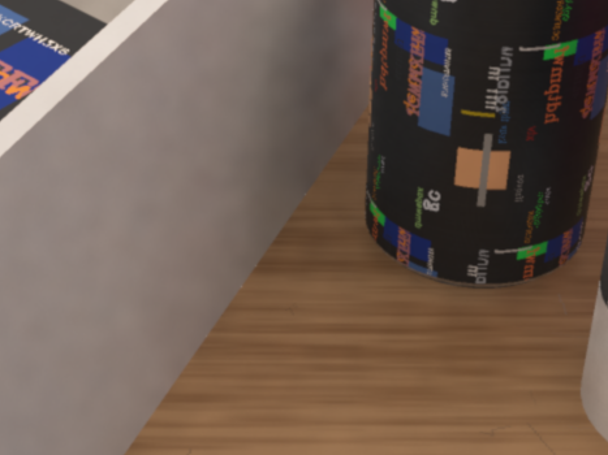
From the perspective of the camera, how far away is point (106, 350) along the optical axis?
0.342 meters

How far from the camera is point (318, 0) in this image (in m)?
0.439

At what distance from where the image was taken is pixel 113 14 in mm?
538

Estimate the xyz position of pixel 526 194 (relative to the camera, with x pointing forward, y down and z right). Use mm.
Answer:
(406, -10, 68)

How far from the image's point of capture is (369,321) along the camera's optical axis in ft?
1.367

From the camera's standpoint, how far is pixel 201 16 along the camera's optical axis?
35.1cm

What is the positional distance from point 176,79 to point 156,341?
7.6 cm

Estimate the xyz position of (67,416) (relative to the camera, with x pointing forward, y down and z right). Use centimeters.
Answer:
(32.8, 4.7, -5.9)

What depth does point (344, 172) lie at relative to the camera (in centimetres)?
48.5

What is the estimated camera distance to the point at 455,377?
1.299ft

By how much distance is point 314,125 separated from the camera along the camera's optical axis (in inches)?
18.30

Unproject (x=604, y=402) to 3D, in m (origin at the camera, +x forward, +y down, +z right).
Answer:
(0.371, 0.049, 0.084)

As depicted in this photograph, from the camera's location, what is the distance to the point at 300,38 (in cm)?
43.0
